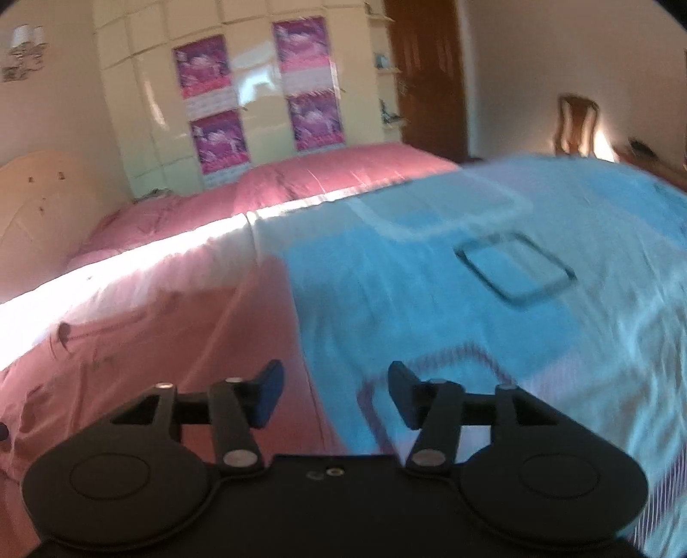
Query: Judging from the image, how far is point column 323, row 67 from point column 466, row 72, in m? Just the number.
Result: 1.72
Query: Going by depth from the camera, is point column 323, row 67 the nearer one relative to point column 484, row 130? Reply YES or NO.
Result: YES
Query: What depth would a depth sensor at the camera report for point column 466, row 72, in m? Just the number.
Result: 2.66
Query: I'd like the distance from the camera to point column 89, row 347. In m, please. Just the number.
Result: 0.28
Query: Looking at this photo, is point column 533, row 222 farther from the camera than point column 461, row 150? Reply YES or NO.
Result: NO
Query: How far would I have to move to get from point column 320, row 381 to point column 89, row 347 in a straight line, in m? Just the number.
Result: 0.29
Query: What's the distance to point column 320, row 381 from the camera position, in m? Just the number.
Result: 0.21
